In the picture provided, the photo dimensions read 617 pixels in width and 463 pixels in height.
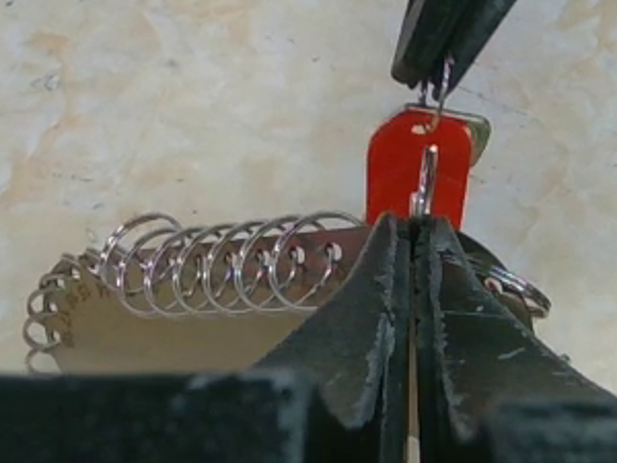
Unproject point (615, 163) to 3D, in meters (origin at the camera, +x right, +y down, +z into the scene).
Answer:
(0.118, -0.026, 0.297)

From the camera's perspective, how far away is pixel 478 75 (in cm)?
33.0

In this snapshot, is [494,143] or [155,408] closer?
[155,408]

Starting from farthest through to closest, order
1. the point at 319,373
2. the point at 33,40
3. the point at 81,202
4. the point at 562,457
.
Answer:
the point at 33,40 → the point at 81,202 → the point at 319,373 → the point at 562,457

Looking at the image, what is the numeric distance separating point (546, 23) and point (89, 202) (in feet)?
0.681

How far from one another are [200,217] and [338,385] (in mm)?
226

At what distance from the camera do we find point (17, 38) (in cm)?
36.7

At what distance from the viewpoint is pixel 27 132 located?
0.331 metres

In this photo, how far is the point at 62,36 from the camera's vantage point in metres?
0.365

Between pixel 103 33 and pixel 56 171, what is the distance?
7.9 centimetres

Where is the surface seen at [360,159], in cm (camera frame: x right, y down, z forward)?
(2.0, -2.8, 30.8)

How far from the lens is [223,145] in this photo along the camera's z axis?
31.8cm

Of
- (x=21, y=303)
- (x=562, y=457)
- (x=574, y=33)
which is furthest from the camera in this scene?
(x=574, y=33)

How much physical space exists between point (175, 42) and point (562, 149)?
0.570 ft

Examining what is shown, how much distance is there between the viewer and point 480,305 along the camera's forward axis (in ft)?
0.329

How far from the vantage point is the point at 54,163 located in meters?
0.321

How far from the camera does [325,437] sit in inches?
1.69

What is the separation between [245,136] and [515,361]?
24.7cm

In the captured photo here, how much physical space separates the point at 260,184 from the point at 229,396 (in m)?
0.271

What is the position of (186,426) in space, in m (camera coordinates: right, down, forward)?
(-0.005, 0.008, 0.035)

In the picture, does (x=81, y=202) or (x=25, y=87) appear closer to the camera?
(x=81, y=202)

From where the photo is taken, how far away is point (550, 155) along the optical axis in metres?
0.302
